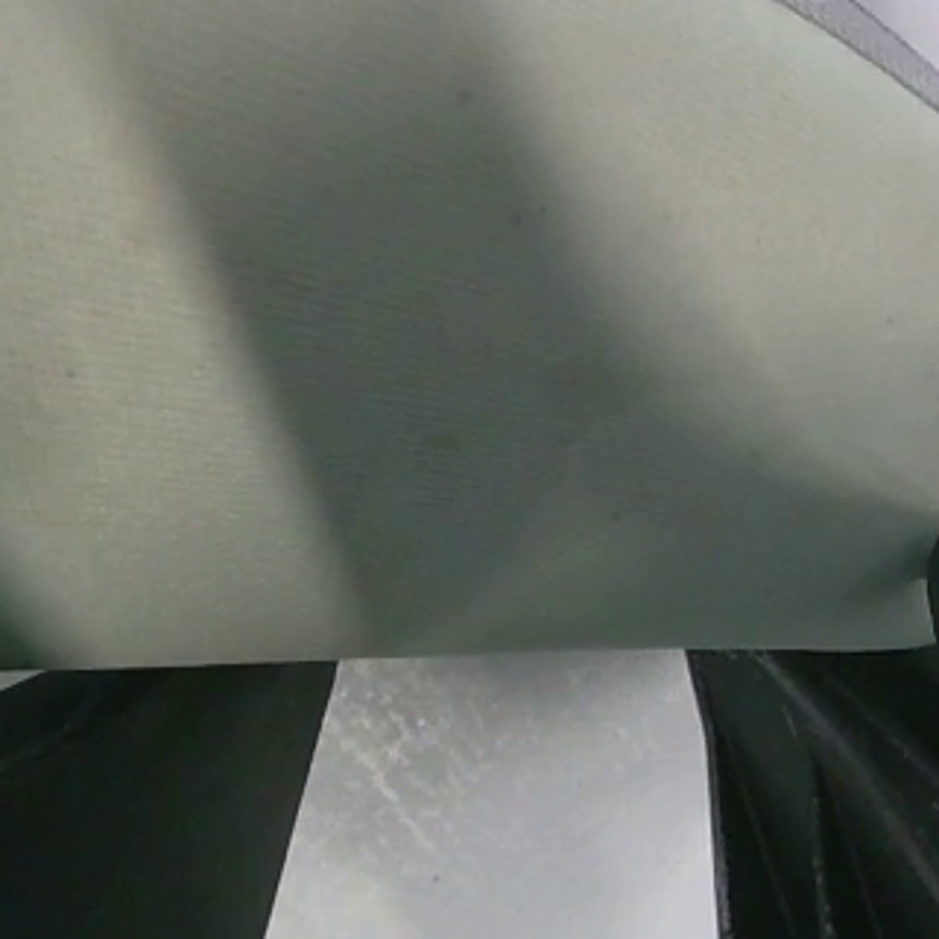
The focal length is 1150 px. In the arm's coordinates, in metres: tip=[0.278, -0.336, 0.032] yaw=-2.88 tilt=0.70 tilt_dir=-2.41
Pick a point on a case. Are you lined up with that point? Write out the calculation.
Case: at (364, 182)
Going straight down, the gripper lands at: (626, 532)
Error right in the image ≈ -0.037 m
Error up in the image ≈ 0.065 m
Image right, in the arm's axes = (cos(yaw), sin(yaw)) = (cos(-2.88), sin(-2.88)) = (-0.966, -0.259)
Image up, in the arm's axes = (-sin(yaw), cos(yaw)) = (0.259, -0.966)
Move = error right × image right + error up × image up = -0.037 × (-0.966, -0.259) + 0.065 × (0.259, -0.966) = (0.053, -0.053) m
Target = tip + move = (0.278, -0.336) + (0.053, -0.053) = (0.331, -0.389) m
Distance to move = √(0.053² + (-0.053)²) = 0.075 m
Lined up (within 0.02 m)? 0.075 ≥ 0.02, so no
